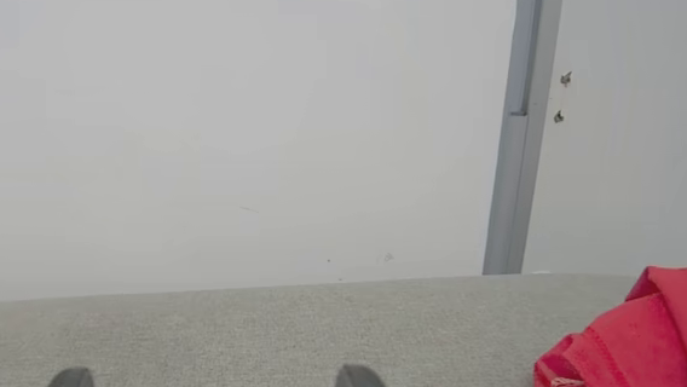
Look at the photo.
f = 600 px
- farther item, pixel (533, 24) vs pixel (277, 296): pixel (533, 24)
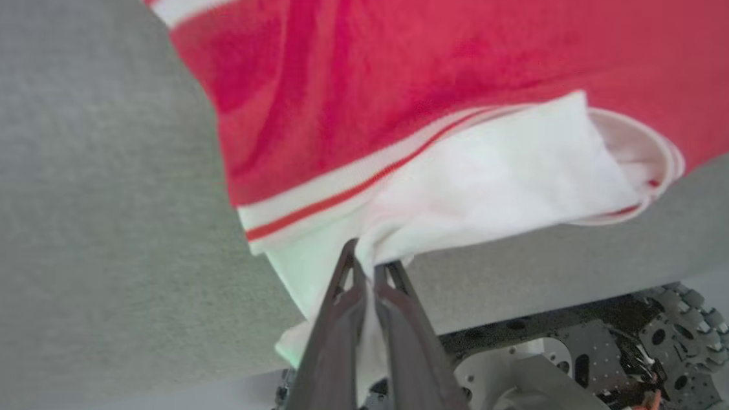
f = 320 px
- farther item, pixel (45, 288) vs pixel (121, 124): pixel (45, 288)
